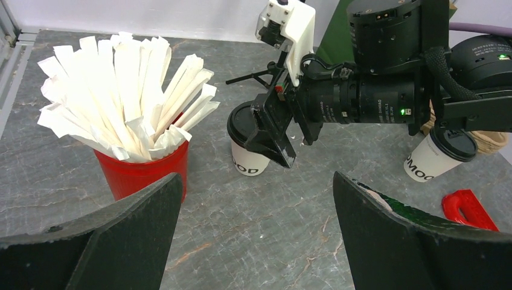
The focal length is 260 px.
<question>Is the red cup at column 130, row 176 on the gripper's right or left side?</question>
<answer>left</answer>
